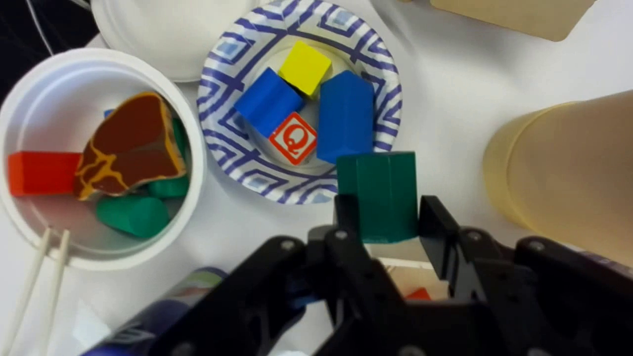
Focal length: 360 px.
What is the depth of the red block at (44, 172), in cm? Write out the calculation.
True size ~ 3.0 cm
Opposite edges: (44, 151), (44, 195)
Apparent size = 195 - 151 = 44 px
Distance = focal length * true size / apparent size = 360 * 3.0 / 44 = 24.5 cm
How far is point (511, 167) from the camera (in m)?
0.250
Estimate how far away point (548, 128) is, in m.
0.217
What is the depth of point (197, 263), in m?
0.320
